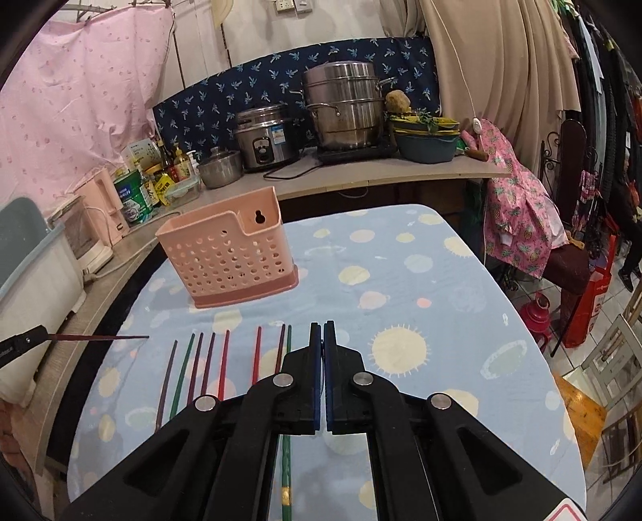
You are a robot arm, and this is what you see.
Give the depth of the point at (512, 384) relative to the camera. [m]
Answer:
It's 0.183 m away.
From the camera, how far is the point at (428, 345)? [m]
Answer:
The camera is 0.253 m from the point at (428, 345).
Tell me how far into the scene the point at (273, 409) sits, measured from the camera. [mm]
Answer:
The camera is 64 mm from the point at (273, 409).
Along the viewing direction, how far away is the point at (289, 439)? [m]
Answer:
That's 0.199 m.
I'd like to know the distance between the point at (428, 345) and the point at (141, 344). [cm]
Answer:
44.0 cm or so.
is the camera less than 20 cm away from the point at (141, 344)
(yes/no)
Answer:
No
